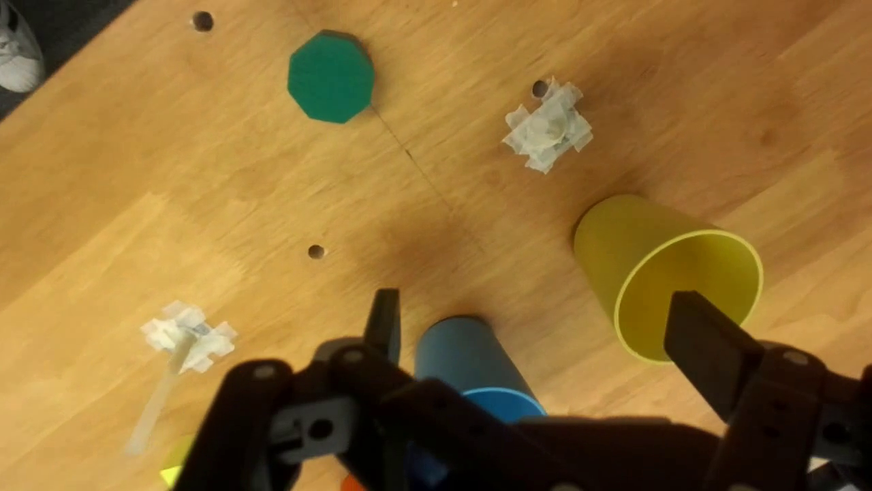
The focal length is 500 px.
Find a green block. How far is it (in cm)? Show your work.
Position in the image: (331, 77)
Opposite edges: (298, 104), (365, 52)
Size in pixels = √((365 − 298)² + (104 − 52)²) = 85 px
Physical size ≈ 3.8 cm
Depth = focal length × physical size / size in pixels = 500 × 3.8 / 85 = 22.4 cm
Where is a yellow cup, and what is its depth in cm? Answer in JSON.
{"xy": [652, 253], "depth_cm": 23.3}
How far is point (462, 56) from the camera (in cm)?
26.4
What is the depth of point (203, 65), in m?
0.250
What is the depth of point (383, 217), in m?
0.297
